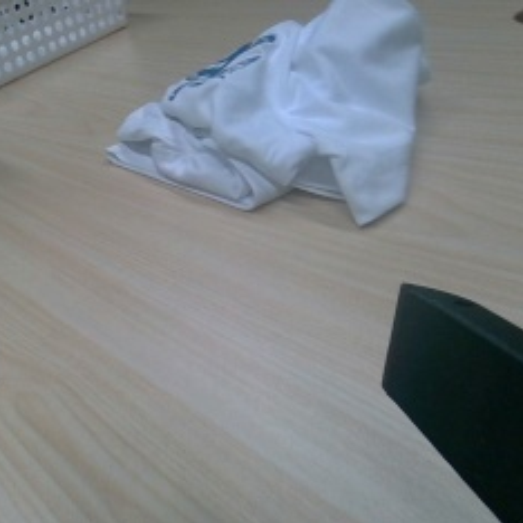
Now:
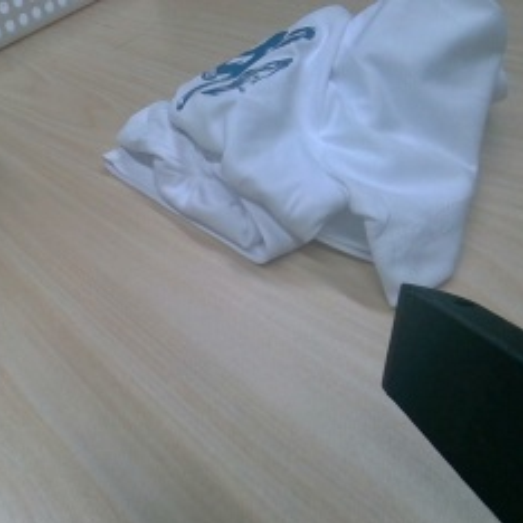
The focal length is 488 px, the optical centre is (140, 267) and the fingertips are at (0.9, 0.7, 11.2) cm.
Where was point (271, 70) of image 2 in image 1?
[244, 64]
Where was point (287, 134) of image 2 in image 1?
[261, 110]
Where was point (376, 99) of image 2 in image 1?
[329, 79]
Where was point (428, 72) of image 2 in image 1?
[366, 56]
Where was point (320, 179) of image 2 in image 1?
[292, 136]
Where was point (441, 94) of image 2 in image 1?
[379, 73]
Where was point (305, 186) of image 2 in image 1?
[280, 141]
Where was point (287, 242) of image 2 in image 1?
[271, 190]
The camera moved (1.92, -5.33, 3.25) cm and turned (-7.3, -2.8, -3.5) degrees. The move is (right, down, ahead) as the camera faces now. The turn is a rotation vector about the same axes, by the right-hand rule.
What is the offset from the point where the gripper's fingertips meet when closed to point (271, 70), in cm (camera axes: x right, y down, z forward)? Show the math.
Match in image 1: (244, 64)
Lens distortion: small
Without the rotation = (244, 64) rotated by (7.3, 2.8, 3.5) degrees = (292, -8)
Shift in y = -8 − 70 = -78 px
Pixels from centre = -8 − 267 = -275 px
Depth = (focal length × move down − pixels from centre × move ahead) / shift = (488 × (-5.33) − (-275) × 3.25) / (-78) = (-2601.04 − (-893.75)) / (-78) = -1707.29 / (-78) = 21.9 cm
Right of the camera = (x − centre x) × depth / focal length = (271 − 140) × 21.9 / 488 = 5.9 cm
Down from the camera = (y − centre y) × depth / focal length = (70 − 267) × 21.9 / 488 = -8.8 cm
Offset = (right, down, depth) − fingertips = (5.9, -8.8, 21.9) − (0.9, 0.7, 11.2) = (5.0, -9.5, 10.7) cm
Between the fingers? no
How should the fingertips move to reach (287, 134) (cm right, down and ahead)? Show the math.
Match in image 1: (261, 110)
Lens distortion: small
Without the rotation = (261, 110) rotated by (7.3, 2.8, 3.5) degrees = (306, 44)
Shift in y = 44 − 134 = -90 px
Pixels from centre = 44 − 267 = -223 px
Depth = (focal length × move down − pixels from centre × move ahead) / shift = (488 × (-5.33) − (-223) × 3.25) / (-90) = (-2601.04 − (-724.75)) / (-90) = -1876.29 / (-90) = 20.8 cm
Right of the camera = (x − centre x) × depth / focal length = (287 − 140) × 20.8 / 488 = 6.3 cm
Down from the camera = (y − centre y) × depth / focal length = (134 − 267) × 20.8 / 488 = -5.7 cm
Offset = (right, down, depth) − fingertips = (6.3, -5.7, 20.8) − (0.9, 0.7, 11.2) = (5.4, -6.4, 9.6) cm
Between the fingers? no
